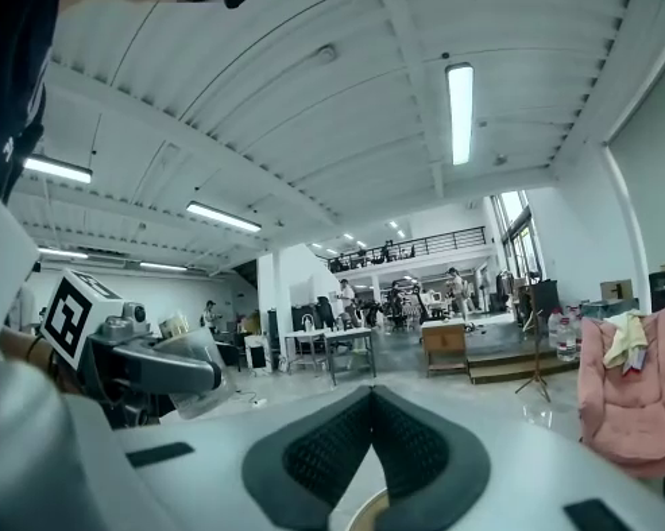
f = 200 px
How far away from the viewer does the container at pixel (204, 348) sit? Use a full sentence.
Measured from the camera, the container at pixel (204, 348) is 17.0 cm away.

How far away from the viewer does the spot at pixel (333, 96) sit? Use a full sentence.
Measured from the camera, the spot at pixel (333, 96) is 156.5 cm away.

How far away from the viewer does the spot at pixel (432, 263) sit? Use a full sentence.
Measured from the camera, the spot at pixel (432, 263) is 484.8 cm away.

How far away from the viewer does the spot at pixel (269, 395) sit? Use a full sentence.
Measured from the camera, the spot at pixel (269, 395) is 269.2 cm away.

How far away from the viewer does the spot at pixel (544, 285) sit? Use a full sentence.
Measured from the camera, the spot at pixel (544, 285) is 213.9 cm away.

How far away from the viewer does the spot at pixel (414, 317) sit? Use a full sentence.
Measured from the camera, the spot at pixel (414, 317) is 422.5 cm away.

